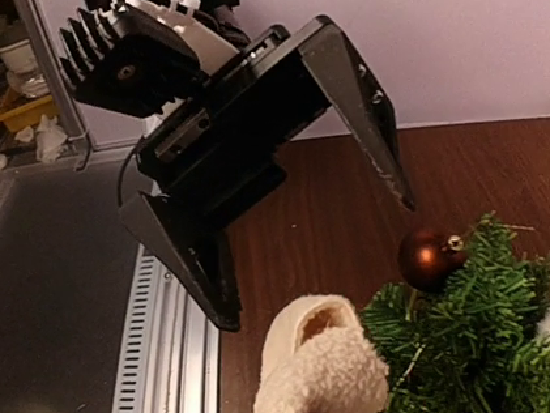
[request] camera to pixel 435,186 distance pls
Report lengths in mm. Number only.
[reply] 659
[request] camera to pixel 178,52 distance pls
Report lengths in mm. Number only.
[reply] 152
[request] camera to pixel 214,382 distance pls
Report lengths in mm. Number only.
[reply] 479
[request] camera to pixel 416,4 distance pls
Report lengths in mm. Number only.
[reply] 662
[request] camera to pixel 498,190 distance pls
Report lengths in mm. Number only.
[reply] 635
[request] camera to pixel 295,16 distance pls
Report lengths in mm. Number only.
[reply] 677
